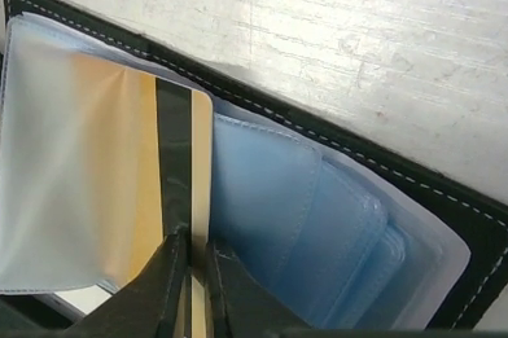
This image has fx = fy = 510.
Would lifting the card holder located at x=498, y=235 straight up in the picture leave it on the left side of the image?
No.
Would turning the camera left reduce the error in centring the card holder located at x=498, y=235?
No.
